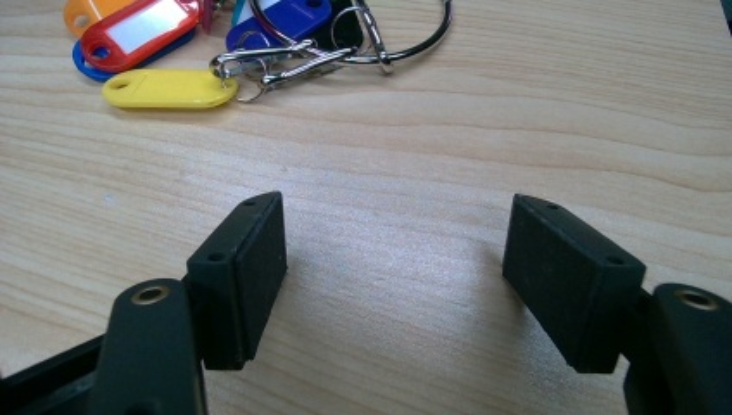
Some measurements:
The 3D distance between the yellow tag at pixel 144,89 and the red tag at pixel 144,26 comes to 1.2 in.
